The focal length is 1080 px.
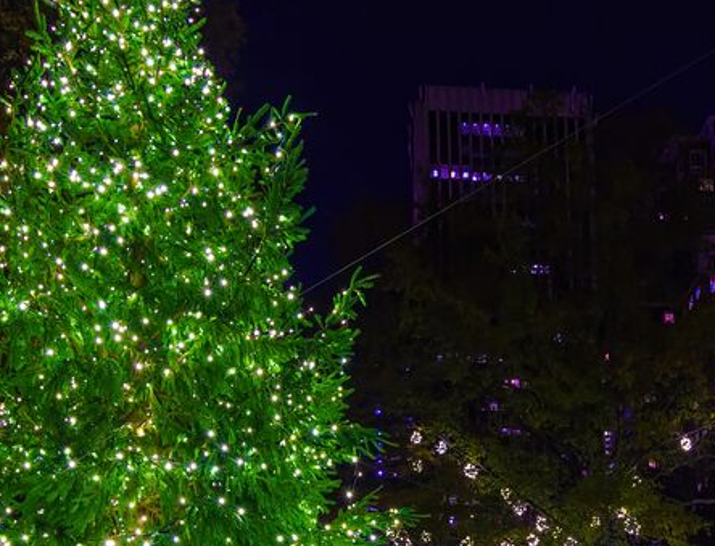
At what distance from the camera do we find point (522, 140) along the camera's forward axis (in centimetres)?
2675

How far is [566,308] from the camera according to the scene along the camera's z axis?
2465 centimetres

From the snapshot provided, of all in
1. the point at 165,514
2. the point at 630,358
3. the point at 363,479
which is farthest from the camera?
the point at 363,479

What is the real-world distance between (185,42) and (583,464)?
18.9 meters

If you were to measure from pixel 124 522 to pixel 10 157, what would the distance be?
299 cm

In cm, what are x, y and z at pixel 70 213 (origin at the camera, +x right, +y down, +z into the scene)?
(-208, -42, 820)

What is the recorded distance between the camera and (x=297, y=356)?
8757mm

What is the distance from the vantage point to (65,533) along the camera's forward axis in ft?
23.9

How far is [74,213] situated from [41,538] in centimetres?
239

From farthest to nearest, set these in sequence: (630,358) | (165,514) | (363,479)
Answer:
(363,479) → (630,358) → (165,514)

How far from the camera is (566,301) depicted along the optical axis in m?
24.9

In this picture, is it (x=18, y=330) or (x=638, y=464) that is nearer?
(x=18, y=330)

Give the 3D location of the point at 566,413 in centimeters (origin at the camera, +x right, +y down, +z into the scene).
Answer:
(486, 326, 2463)

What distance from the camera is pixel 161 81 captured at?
8.80 metres

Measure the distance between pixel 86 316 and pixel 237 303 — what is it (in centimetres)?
109

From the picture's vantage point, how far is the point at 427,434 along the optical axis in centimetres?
2532

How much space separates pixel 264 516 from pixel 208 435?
0.74 m

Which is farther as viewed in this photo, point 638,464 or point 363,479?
point 363,479

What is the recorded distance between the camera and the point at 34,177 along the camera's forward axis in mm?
8363

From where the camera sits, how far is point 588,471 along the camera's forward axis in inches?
960

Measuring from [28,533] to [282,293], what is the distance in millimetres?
2620

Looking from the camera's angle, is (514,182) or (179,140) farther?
(514,182)

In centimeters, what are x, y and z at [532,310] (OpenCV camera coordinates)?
(406, 87, 2473)
